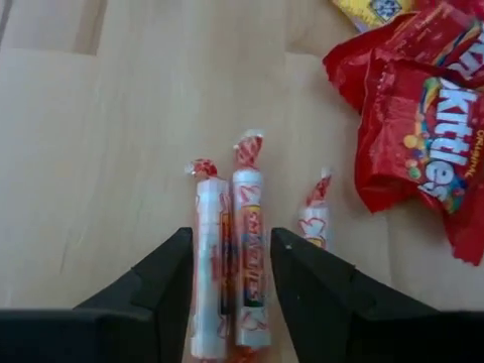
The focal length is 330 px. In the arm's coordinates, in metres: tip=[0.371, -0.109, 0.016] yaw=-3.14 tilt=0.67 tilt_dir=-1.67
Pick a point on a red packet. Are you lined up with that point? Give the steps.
Red packet: pixel (441, 129)
Where the gripper would land if it went straight down: (229, 245)
Error right in the picture ≈ 0.082 m
Error up in the picture ≈ 0.043 m
Picture right, in the arm's axes = (cos(yaw), sin(yaw)) = (cos(-3.14), sin(-3.14)) = (-1.000, -0.002)
Picture up, in the arm's axes = (-sin(yaw), cos(yaw)) = (0.002, -1.000)
Move = error right * picture right + error up * picture up = 0.082 * (-1.000, -0.002) + 0.043 * (0.002, -1.000) = (-0.082, -0.043) m
Target = tip + move = (0.371, -0.109) + (-0.082, -0.043) = (0.289, -0.152) m
Length of the move = sqrt((-0.082)^2 + (-0.043)^2) = 0.093 m
Lined up (within 0.02 m)? 0.093 >= 0.02, so no
